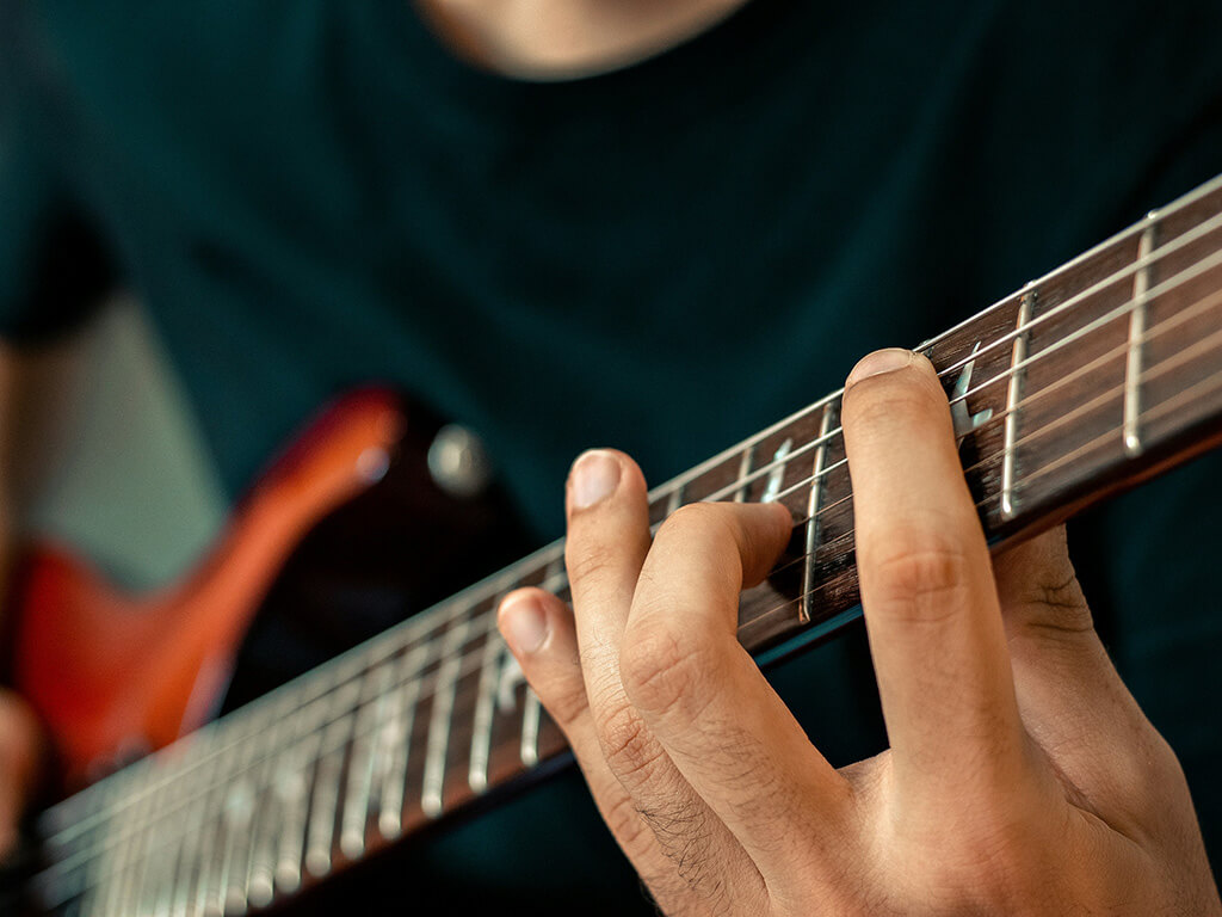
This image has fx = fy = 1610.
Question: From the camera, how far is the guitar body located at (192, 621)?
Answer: Roughly 0.60 m from the viewpoint.

